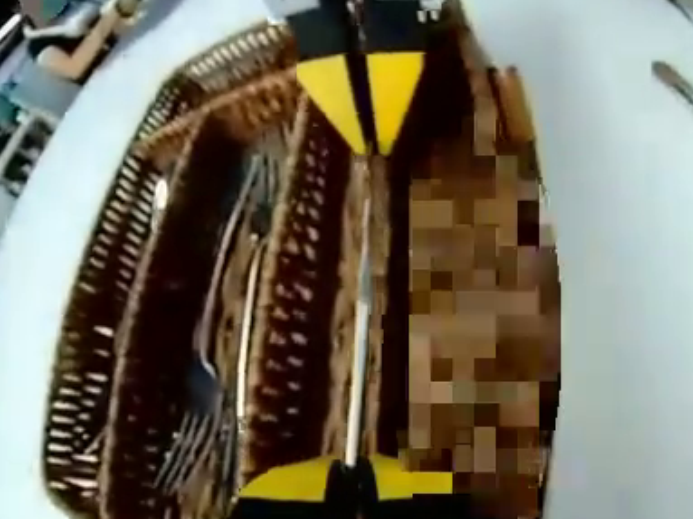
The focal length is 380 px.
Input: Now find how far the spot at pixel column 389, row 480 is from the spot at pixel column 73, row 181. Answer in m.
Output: 0.576
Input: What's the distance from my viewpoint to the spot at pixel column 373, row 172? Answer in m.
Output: 0.162
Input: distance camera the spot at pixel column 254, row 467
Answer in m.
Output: 0.107
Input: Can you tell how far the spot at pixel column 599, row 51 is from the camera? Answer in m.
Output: 0.176
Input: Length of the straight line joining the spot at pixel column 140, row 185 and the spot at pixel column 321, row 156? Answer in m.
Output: 0.163
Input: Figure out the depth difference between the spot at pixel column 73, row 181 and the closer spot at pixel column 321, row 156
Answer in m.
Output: 0.270
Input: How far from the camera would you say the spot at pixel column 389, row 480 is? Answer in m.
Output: 0.085
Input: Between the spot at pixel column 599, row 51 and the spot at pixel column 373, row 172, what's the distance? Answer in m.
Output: 0.178
